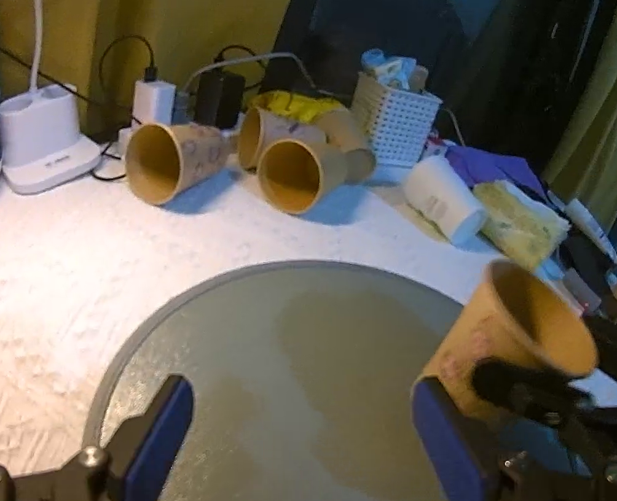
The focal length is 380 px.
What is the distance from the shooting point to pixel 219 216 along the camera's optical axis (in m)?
0.330

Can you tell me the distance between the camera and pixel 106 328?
201 millimetres

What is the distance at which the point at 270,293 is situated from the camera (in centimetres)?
26.2

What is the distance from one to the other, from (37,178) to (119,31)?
184mm

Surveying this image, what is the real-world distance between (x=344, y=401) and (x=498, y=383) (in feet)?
0.325

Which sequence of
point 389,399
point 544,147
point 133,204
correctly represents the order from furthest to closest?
point 544,147, point 133,204, point 389,399

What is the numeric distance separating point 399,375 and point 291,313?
0.272 feet

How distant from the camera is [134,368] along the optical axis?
184 mm

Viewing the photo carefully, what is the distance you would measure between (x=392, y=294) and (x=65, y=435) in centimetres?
25.0

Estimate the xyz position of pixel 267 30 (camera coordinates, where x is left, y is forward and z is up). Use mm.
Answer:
(51, 422, 284)

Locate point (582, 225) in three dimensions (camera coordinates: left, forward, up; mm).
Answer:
(-430, 478, 51)

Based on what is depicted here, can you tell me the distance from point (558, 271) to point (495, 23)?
925 mm

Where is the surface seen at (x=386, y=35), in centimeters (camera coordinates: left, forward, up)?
(-14.8, 62.6, 41.4)

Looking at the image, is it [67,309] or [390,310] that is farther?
[390,310]

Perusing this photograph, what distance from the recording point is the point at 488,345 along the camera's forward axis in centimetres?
14.6

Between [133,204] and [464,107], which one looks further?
[464,107]

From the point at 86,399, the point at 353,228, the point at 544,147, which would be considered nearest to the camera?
the point at 86,399

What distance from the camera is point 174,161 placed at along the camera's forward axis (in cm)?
34.9

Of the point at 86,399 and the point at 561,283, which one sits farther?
the point at 561,283

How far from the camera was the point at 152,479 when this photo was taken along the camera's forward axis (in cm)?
7.3

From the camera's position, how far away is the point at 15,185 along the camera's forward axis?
274 mm

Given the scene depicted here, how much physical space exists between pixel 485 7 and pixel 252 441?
1.151m

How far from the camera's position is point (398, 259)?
1.140 feet
